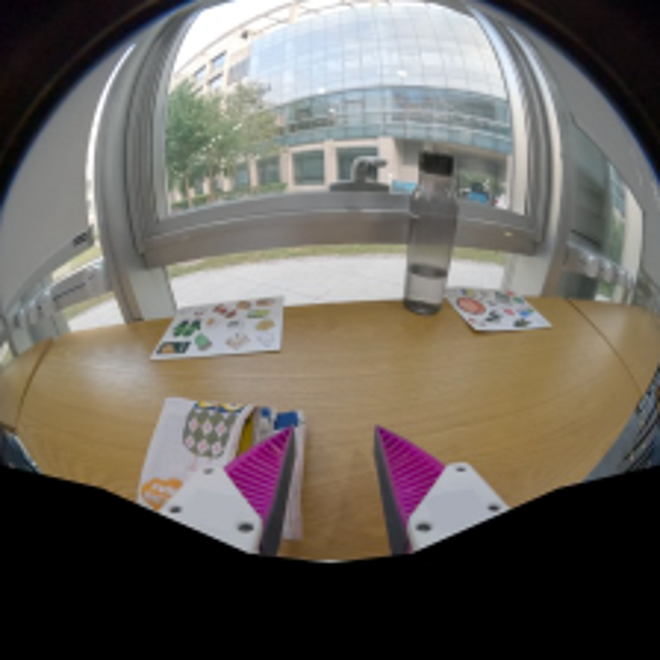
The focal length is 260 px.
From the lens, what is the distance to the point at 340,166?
1.297 ft

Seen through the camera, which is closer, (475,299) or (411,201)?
(411,201)

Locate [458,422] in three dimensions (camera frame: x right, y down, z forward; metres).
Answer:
(0.130, 0.095, 0.227)

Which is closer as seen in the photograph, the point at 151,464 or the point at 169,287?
the point at 151,464

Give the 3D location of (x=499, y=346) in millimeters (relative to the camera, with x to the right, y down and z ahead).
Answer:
(249, 25, 320)

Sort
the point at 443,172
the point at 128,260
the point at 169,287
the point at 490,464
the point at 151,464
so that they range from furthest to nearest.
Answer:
the point at 169,287 → the point at 128,260 → the point at 443,172 → the point at 490,464 → the point at 151,464

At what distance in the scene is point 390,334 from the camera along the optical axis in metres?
0.356

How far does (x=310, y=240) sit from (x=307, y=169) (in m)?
0.134

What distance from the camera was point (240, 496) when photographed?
0.077 m

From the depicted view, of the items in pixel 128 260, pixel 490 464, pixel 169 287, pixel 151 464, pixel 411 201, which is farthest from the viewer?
pixel 169 287

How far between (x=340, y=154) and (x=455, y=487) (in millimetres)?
483

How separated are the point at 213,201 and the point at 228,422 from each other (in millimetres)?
409

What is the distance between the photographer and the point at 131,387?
0.270m

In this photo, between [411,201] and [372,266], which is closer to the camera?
[411,201]

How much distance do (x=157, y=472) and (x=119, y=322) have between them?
0.451 metres

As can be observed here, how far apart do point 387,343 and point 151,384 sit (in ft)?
1.073

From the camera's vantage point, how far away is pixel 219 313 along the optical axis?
417 millimetres

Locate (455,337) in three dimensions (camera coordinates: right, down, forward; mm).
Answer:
(181, 12, 345)

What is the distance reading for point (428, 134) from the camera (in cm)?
35.7

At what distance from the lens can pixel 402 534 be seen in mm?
61

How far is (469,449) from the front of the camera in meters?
0.200

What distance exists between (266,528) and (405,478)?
0.204 feet

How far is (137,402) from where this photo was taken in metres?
0.250
